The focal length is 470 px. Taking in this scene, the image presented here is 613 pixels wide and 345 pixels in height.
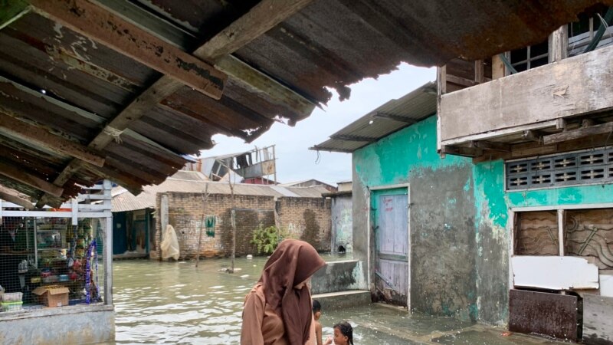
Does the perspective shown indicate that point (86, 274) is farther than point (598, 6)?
Yes

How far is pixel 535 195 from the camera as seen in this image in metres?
7.52

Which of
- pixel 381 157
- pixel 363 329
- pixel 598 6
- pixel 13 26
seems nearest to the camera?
pixel 598 6

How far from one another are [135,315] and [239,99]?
8503 millimetres

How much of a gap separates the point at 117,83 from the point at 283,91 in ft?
2.78

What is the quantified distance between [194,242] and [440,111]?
16369mm

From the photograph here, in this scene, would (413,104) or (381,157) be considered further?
(381,157)

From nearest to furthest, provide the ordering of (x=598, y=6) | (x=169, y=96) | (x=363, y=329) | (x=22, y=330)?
(x=598, y=6), (x=169, y=96), (x=22, y=330), (x=363, y=329)

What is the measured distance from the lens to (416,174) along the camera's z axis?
9656 millimetres

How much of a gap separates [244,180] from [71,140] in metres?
29.6

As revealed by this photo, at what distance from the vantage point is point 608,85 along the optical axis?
5.90 meters

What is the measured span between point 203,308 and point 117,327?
7.27 feet

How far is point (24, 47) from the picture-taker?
212 centimetres

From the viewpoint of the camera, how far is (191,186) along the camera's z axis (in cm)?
2522

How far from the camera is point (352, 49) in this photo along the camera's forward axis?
6.23 ft

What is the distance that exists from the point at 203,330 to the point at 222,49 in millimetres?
7468

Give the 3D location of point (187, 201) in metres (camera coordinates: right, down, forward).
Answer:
(-5.61, 1.35, 21.97)

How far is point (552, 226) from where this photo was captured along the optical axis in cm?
745

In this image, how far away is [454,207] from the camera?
8914 millimetres

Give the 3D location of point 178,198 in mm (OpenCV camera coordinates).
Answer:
(-5956, 1234, 21766)

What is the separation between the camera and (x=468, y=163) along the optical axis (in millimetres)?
8648

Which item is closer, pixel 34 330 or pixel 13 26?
pixel 13 26

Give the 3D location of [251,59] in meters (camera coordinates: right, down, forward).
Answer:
(-0.25, -0.51, 2.11)
